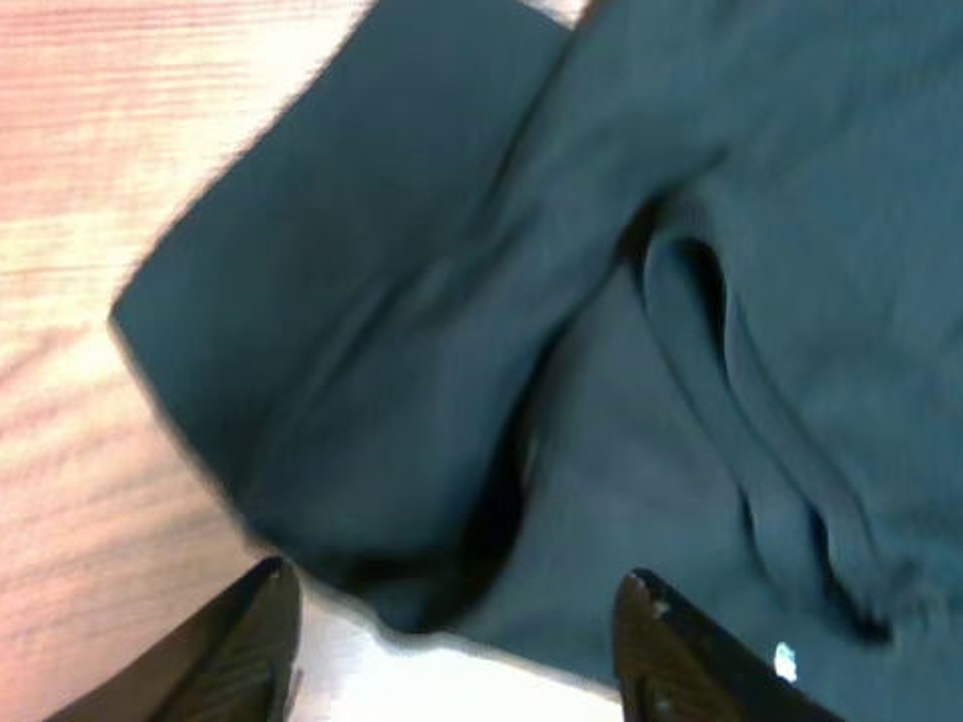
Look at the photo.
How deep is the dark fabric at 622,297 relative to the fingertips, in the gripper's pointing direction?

The dark fabric at 622,297: 12 centimeters.

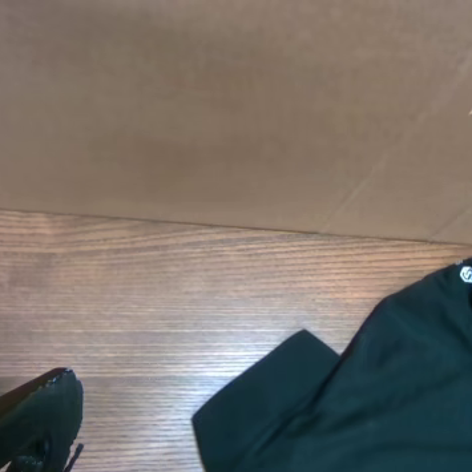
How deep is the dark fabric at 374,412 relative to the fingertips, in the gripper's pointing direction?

The dark fabric at 374,412: 25 centimeters.

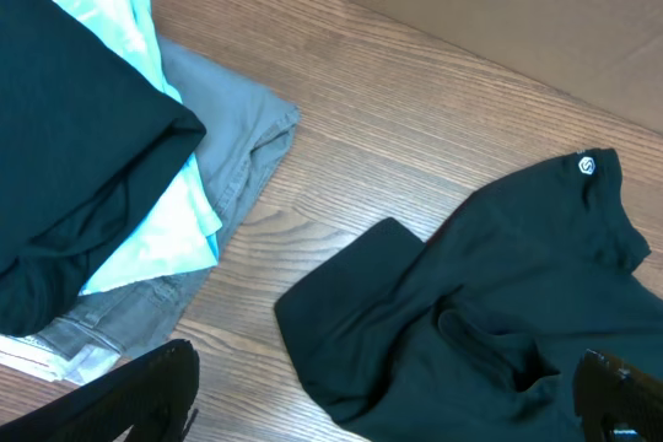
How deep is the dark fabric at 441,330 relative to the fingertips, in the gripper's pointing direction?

The dark fabric at 441,330: 23 centimeters.

